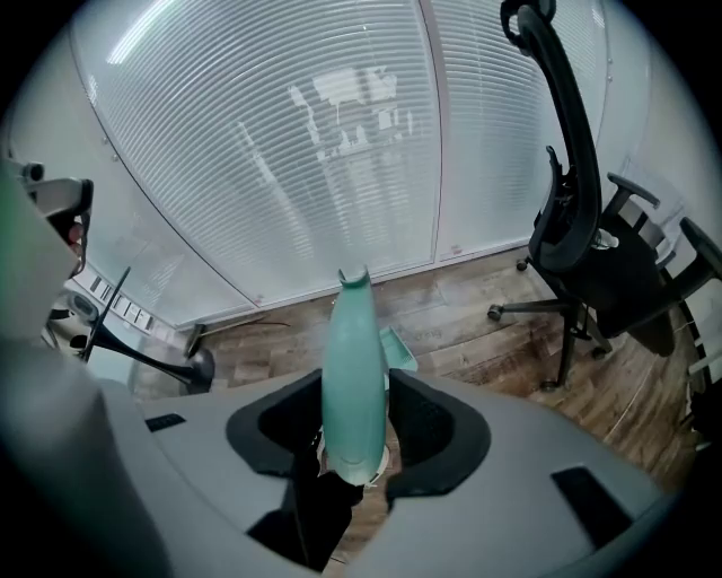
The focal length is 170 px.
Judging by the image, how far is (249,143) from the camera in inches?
14.46

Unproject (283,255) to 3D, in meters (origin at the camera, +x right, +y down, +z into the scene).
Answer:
(-0.348, -0.140, 0.723)

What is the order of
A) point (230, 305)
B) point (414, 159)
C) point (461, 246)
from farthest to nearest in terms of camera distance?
1. point (230, 305)
2. point (461, 246)
3. point (414, 159)

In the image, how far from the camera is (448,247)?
79.5 centimetres

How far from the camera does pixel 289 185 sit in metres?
0.498

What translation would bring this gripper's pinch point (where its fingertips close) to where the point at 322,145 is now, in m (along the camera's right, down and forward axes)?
(-0.110, -0.477, 0.311)

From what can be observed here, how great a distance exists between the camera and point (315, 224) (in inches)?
24.79

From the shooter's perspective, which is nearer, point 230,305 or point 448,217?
point 448,217

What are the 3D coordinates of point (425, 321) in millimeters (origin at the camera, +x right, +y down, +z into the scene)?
(290, 155, 731)

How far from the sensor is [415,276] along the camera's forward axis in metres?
0.883

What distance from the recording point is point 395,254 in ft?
2.659

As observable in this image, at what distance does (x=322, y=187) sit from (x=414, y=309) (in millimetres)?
638

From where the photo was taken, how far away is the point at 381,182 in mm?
534

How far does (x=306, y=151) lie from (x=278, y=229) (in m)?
0.313

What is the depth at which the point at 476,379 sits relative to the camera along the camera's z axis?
0.541 meters

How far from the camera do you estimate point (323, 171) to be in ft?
1.579

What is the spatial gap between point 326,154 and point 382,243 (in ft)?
1.391

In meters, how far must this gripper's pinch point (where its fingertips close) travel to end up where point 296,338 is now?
0.811

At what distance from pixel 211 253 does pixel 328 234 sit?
1.847 feet

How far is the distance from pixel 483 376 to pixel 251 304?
1236mm

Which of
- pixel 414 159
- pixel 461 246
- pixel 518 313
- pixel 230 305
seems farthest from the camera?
pixel 230 305

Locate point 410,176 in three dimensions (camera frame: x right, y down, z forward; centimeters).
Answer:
(17.0, -38.3, 52.3)

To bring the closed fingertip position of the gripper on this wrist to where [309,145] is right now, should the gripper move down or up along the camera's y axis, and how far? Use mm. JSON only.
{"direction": "up", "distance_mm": 475}

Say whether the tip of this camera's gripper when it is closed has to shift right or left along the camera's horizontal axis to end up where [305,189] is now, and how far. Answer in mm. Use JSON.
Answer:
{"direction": "left", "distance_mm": 182}

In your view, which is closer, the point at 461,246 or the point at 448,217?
the point at 448,217

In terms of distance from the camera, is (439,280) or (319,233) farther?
(439,280)

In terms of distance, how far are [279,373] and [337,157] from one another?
0.921 meters
